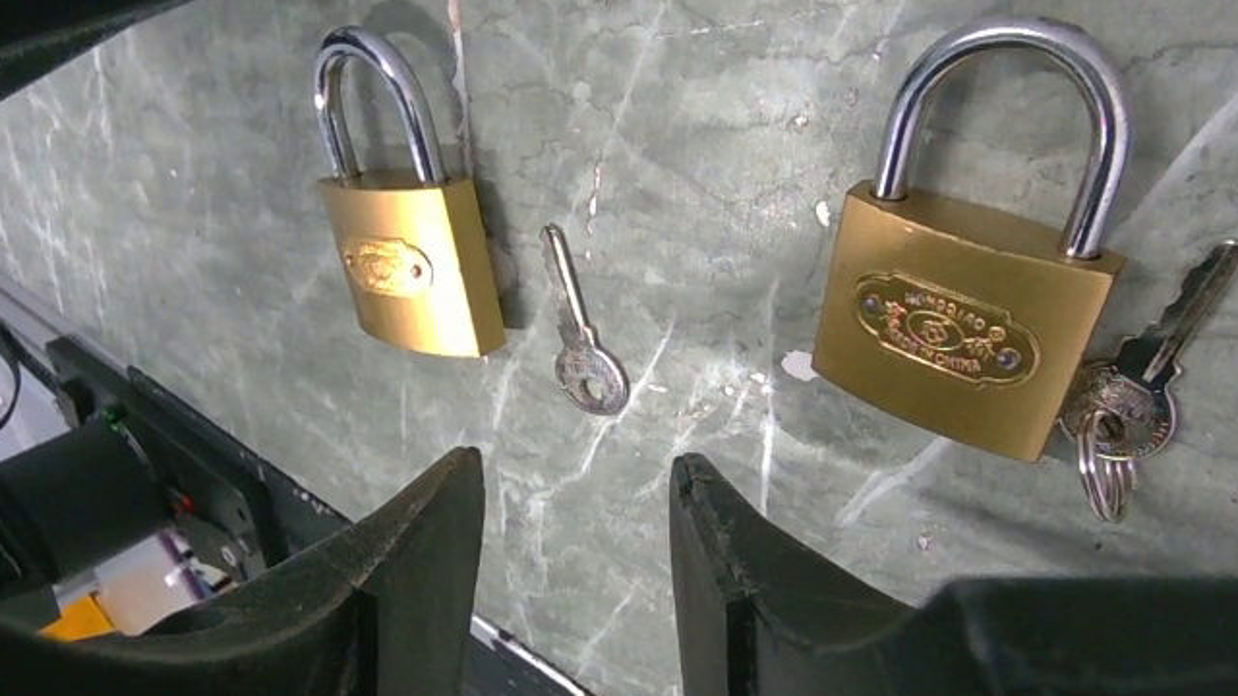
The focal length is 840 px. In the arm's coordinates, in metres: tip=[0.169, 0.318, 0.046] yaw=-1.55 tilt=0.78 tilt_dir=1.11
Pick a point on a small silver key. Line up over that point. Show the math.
Small silver key: pixel (592, 379)
Where the gripper would land: (691, 389)
Gap right in the picture ≈ -0.026 m
Gap up in the picture ≈ -0.007 m
Picture right, in the arm's axes = (cos(yaw), sin(yaw)) = (cos(-1.55), sin(-1.55)) = (0.021, -1.000)
Picture up, in the arm's axes = (-sin(yaw), cos(yaw)) = (1.000, 0.021)
Move = gap right × picture right + gap up × picture up = -0.026 × (0.021, -1.000) + (-0.007) × (1.000, 0.021) = (-0.008, 0.026) m
Goal = tip + move = (0.169, 0.318) + (-0.008, 0.026) = (0.161, 0.344) m
Length of the move = √((-0.008)² + 0.026²) = 0.027 m
Already lined up (within 0.02 m)? 0.027 ≥ 0.02, so no
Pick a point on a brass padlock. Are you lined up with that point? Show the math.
Brass padlock: pixel (968, 292)
Where the gripper would land: (691, 389)
Gap right in the picture ≈ 0.052 m
Gap up in the picture ≈ 0.042 m
Picture right, in the arm's axes = (cos(yaw), sin(yaw)) = (cos(-1.55), sin(-1.55)) = (0.021, -1.000)
Picture up, in the arm's axes = (-sin(yaw), cos(yaw)) = (1.000, 0.021)
Move = gap right × picture right + gap up × picture up = 0.052 × (0.021, -1.000) + 0.042 × (1.000, 0.021) = (0.043, -0.051) m
Goal = tip + move = (0.169, 0.318) + (0.043, -0.051) = (0.212, 0.267) m
Length of the move = √(0.043² + (-0.051)²) = 0.067 m
Lined up (within 0.02 m)? 0.067 ≥ 0.02, so no
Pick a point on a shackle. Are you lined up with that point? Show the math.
Shackle: pixel (1049, 37)
Where the gripper would land: (691, 389)
Gap right in the picture ≈ 0.053 m
Gap up in the picture ≈ 0.075 m
Picture right, in the arm's axes = (cos(yaw), sin(yaw)) = (cos(-1.55), sin(-1.55)) = (0.021, -1.000)
Picture up, in the arm's axes = (-sin(yaw), cos(yaw)) = (1.000, 0.021)
Move = gap right × picture right + gap up × picture up = 0.053 × (0.021, -1.000) + 0.075 × (1.000, 0.021) = (0.076, -0.051) m
Goal = tip + move = (0.169, 0.318) + (0.076, -0.051) = (0.245, 0.267) m
Length of the move = √(0.076² + (-0.051)²) = 0.092 m
Lined up (within 0.02 m)? 0.092 ≥ 0.02, so no
